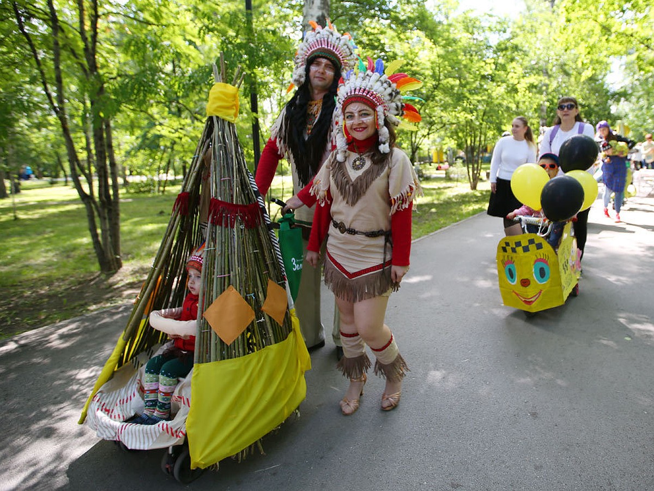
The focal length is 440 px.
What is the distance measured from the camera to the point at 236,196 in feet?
7.73

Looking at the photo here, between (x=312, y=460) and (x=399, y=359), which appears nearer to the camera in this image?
(x=312, y=460)

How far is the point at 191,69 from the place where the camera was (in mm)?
5895

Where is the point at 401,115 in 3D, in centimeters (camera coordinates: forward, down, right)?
(253, -75, 43)

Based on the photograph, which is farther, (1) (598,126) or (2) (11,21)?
(1) (598,126)

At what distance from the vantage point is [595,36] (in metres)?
10.9

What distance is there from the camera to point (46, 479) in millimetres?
2209

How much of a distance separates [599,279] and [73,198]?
20.4 metres

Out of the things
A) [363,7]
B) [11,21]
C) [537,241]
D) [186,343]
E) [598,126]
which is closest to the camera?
[186,343]

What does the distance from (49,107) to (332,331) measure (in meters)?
4.47

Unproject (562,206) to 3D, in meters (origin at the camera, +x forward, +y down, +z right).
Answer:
(3.38, -0.30, 1.82)

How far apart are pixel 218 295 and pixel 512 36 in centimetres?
2091

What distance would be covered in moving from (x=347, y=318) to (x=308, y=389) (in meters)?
0.70

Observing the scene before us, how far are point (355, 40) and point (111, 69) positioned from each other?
6185mm

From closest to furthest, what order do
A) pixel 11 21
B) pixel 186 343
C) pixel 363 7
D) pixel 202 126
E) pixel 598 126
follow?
pixel 186 343, pixel 11 21, pixel 202 126, pixel 598 126, pixel 363 7

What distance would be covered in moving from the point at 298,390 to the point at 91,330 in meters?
2.63

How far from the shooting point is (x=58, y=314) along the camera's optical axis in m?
4.68

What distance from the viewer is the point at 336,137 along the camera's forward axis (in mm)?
2506

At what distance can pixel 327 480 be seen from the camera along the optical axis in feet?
7.07

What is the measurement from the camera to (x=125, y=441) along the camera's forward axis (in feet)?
6.98

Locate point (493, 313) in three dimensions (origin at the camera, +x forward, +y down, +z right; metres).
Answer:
(4.16, 0.65, 1.59)

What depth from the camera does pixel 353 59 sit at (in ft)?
9.72

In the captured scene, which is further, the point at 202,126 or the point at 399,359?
the point at 202,126
